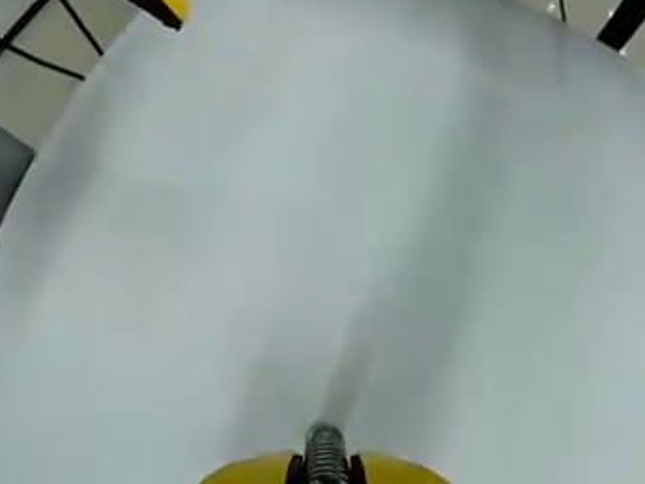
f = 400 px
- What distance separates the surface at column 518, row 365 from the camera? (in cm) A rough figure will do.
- roughly 18 centimeters
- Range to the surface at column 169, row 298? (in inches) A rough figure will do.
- roughly 7 inches
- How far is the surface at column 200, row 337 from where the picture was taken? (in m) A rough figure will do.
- roughly 0.18 meters
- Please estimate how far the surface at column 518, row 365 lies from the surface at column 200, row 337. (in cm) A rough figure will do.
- roughly 16 centimeters
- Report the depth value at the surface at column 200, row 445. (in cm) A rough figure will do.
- roughly 16 centimeters
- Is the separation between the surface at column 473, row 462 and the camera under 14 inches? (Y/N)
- Y
